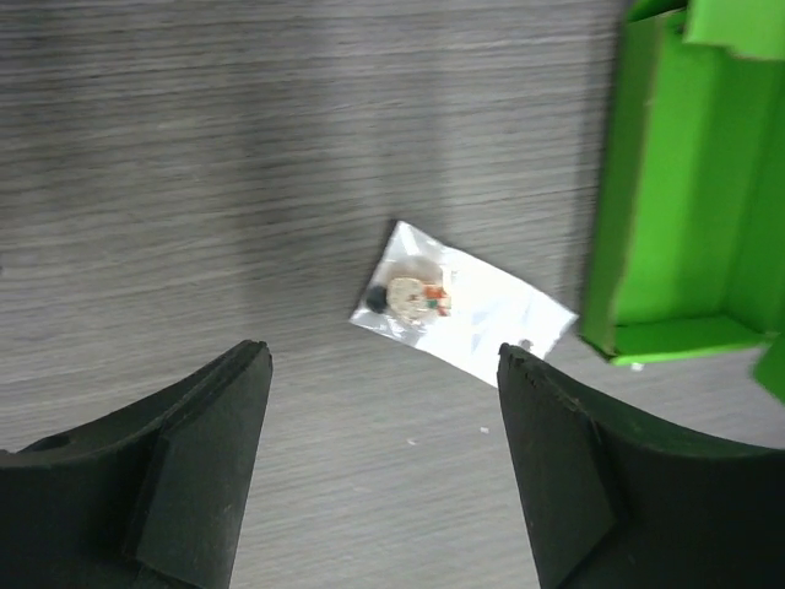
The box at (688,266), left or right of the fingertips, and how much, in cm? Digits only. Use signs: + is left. -13.7
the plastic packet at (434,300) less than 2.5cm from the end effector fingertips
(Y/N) N.
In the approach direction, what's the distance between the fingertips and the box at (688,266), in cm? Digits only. 6.6
